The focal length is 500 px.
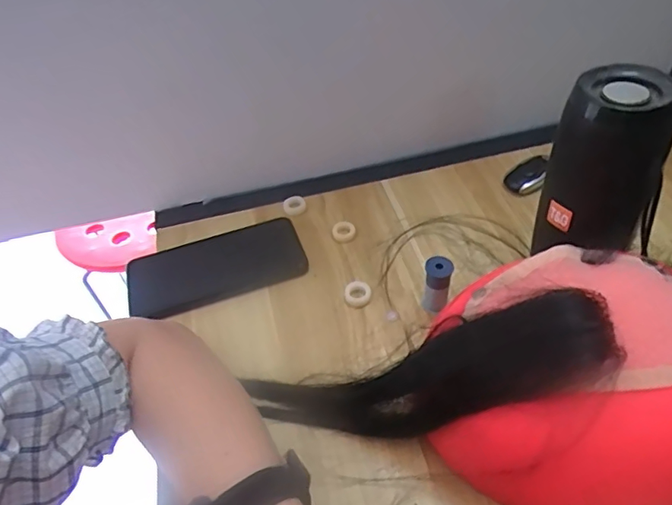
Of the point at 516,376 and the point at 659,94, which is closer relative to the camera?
the point at 516,376

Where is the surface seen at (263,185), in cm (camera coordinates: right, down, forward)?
(-7.8, -7.2, 54.1)

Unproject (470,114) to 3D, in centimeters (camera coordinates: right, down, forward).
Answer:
(14.3, -14.6, 53.2)

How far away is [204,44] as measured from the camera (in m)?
0.244

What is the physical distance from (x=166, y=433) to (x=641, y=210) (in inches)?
13.36

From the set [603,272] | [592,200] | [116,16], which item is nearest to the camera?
[116,16]

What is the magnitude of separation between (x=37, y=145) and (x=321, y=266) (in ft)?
0.827

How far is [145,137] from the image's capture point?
1.252 ft

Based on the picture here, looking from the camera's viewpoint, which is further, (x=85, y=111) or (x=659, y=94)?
(x=85, y=111)

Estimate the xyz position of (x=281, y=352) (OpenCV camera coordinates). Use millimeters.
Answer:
(-44, 81, 409)

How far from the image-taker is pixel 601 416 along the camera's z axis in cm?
24.6

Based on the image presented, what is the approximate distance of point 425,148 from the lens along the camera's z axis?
0.554m

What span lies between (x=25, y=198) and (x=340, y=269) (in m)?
0.304

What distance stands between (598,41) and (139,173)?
477 millimetres

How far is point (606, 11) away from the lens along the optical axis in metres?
0.499

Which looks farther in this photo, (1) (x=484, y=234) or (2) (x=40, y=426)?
(1) (x=484, y=234)

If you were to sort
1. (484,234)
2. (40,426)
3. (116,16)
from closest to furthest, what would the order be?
(116,16) < (40,426) < (484,234)

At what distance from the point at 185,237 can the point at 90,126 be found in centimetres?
18.6

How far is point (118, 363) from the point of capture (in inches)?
12.21

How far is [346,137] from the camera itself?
0.490 meters

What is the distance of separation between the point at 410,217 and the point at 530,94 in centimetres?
19.6

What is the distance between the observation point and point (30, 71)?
0.955ft

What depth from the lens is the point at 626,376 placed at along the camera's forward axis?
0.248m
